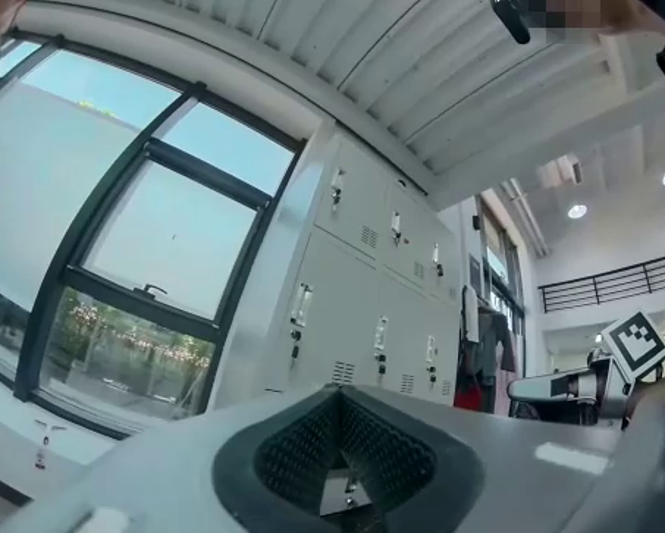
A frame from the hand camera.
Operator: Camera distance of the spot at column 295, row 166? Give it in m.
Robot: approximately 1.522 meters
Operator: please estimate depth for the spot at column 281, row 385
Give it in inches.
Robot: approximately 18.1 inches
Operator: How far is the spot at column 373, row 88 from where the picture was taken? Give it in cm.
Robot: approximately 142.1 centimeters
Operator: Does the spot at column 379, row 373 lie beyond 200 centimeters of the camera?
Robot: no
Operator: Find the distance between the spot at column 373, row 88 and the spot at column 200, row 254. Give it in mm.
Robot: approximately 1661 millimeters
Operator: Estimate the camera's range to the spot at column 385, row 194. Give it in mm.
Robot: approximately 852 millimeters
